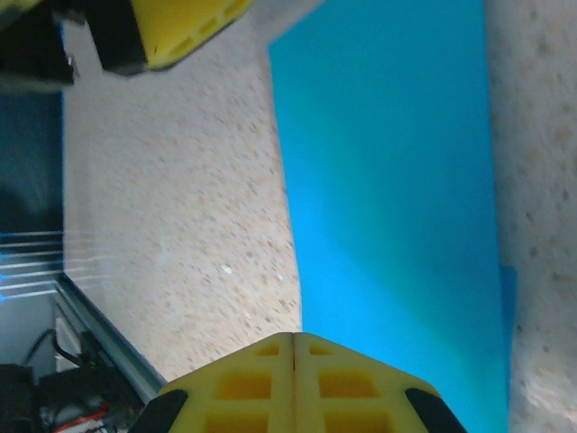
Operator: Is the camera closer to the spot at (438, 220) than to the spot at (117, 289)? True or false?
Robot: true
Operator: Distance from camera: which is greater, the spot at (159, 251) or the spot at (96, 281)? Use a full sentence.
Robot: Looking at the spot at (159, 251) and the spot at (96, 281), the one further back is the spot at (96, 281).
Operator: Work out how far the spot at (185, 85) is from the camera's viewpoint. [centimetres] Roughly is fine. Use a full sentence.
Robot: From where the picture was taken, the spot at (185, 85) is about 27 centimetres away.
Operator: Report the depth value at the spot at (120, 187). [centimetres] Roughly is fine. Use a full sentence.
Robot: The camera sees the spot at (120, 187) at a depth of 38 centimetres.
